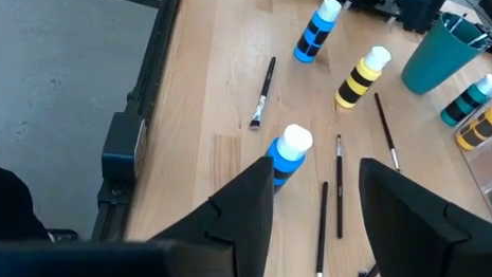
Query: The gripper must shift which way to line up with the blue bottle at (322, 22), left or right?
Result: right
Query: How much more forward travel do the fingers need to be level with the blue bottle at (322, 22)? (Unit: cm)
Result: about 39cm
